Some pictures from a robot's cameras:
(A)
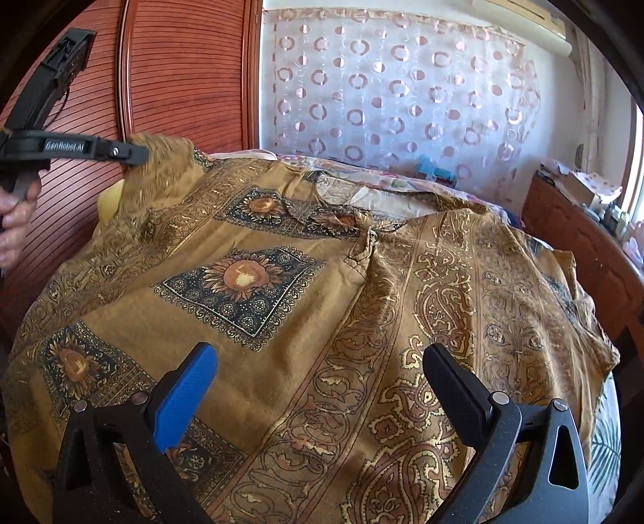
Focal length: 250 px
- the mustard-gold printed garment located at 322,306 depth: 19.1 cm
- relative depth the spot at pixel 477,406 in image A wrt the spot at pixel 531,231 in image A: -134.4 cm
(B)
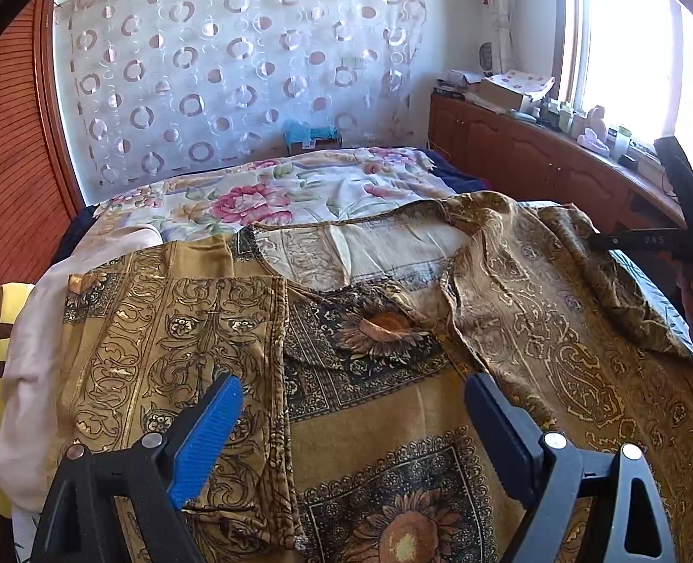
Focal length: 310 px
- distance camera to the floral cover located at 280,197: 88.6 cm
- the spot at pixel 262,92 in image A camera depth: 175.9 cm
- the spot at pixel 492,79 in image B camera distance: 138.1 cm
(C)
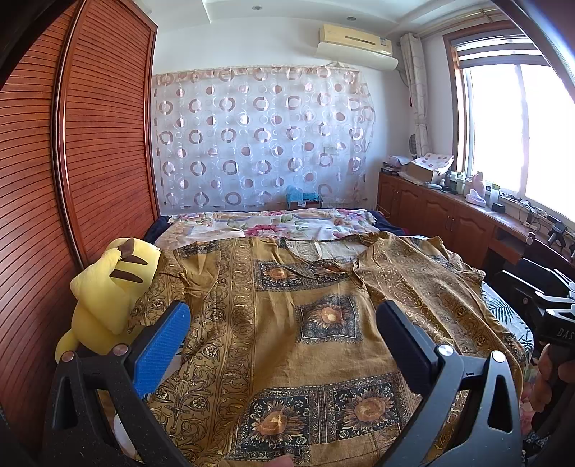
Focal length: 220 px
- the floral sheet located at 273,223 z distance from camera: 129.9 cm
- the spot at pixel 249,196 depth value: 211.9 cm
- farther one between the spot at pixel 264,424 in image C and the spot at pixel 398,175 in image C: The spot at pixel 398,175 in image C
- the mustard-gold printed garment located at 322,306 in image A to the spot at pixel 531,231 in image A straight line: 206.2 cm
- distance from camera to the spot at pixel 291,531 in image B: 10.0 cm
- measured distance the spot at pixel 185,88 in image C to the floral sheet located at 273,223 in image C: 165.3 cm
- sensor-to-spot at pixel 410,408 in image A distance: 13.2 cm
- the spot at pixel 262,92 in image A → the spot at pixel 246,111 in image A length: 107.4 cm
